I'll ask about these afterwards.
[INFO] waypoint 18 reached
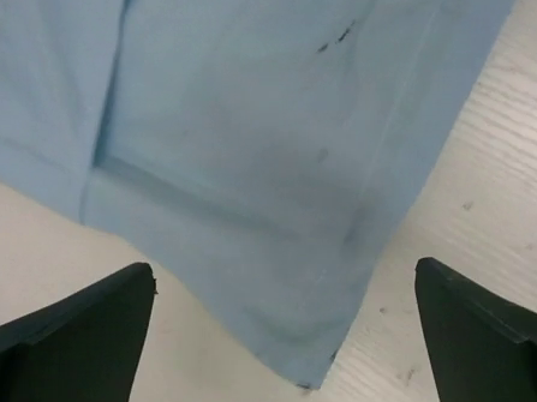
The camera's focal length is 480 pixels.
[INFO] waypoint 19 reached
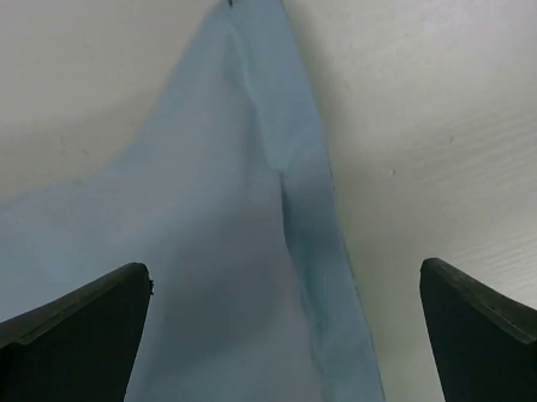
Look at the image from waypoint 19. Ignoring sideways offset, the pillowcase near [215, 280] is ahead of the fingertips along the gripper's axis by 8.0 cm.
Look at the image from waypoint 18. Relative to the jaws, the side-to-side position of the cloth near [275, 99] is 0.6 cm left.
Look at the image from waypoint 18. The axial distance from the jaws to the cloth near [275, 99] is 11.2 cm.
